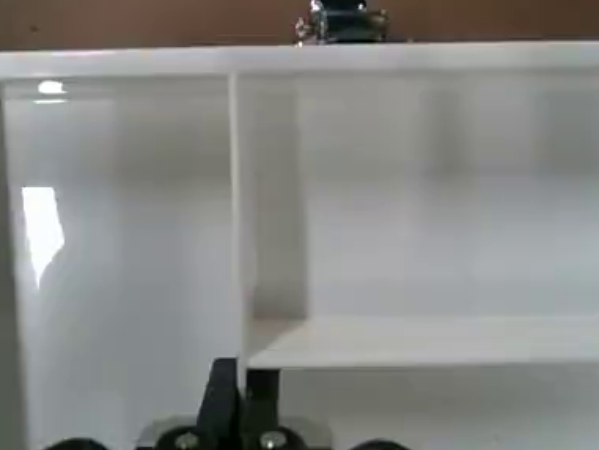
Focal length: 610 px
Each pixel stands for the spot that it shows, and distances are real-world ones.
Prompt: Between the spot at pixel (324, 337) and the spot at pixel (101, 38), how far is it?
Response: around 18.3 cm

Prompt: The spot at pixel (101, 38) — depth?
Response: around 27.1 cm

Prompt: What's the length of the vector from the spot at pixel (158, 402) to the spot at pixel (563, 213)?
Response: around 12.6 cm

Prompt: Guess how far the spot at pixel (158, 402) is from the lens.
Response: around 17.7 cm

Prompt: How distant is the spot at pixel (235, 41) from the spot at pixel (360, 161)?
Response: around 13.5 cm

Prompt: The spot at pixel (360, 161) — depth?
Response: around 16.9 cm

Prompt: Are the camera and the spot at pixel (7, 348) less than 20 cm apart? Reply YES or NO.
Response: YES

